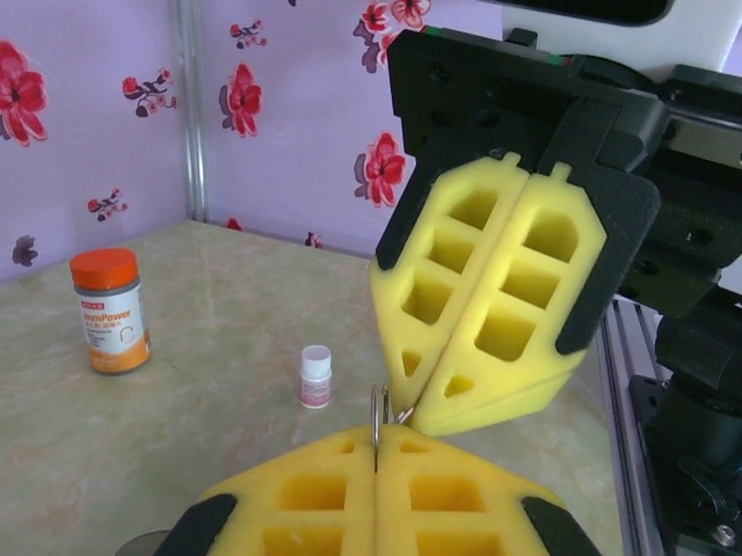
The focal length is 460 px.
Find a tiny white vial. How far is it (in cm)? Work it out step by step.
Pixel: (315, 390)
Edge pixels: (314, 408), (317, 346)
Apparent size = √((317 - 314)² + (408 - 346)²) = 62 px
True size ≈ 5.6 cm
Depth = focal length · true size / apparent size = 460 · 5.6 / 62 = 41.5 cm
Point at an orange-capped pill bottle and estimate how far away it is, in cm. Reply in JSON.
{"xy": [104, 272], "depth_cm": 38.2}
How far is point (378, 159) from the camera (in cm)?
73.3
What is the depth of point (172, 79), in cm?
77.3
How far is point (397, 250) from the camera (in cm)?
10.9
